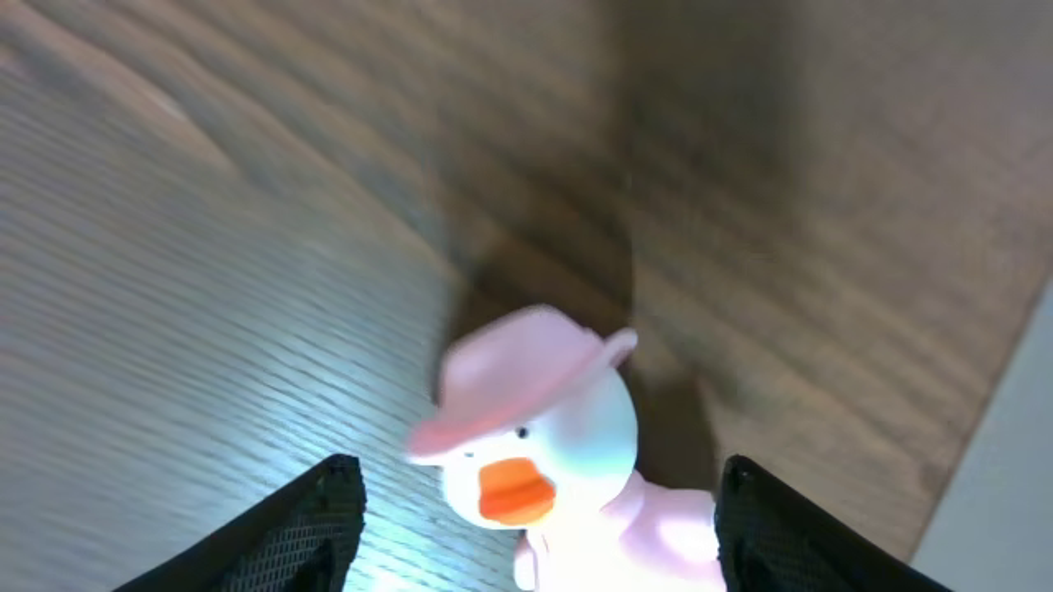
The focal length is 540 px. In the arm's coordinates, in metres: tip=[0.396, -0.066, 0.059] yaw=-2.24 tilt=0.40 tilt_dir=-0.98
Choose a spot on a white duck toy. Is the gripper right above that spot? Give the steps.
White duck toy: pixel (528, 436)
Where the gripper would land: (515, 446)
Error right in the image ≈ 0.003 m
Error up in the image ≈ 0.002 m
Image right, in the arm's axes = (cos(yaw), sin(yaw)) = (cos(-2.24), sin(-2.24)) = (-0.620, -0.784)
Image up, in the arm's axes = (-sin(yaw), cos(yaw)) = (0.784, -0.620)
Move = error right × image right + error up × image up = 0.003 × (-0.620, -0.784) + 0.002 × (0.784, -0.620) = (0.000, -0.004) m
Target = tip + move = (0.396, -0.066) + (0.000, -0.004) = (0.396, -0.070) m
Distance to move = √(0.000² + (-0.004)²) = 0.004 m
Lined up (within 0.02 m)? 0.004 < 0.02, so yes
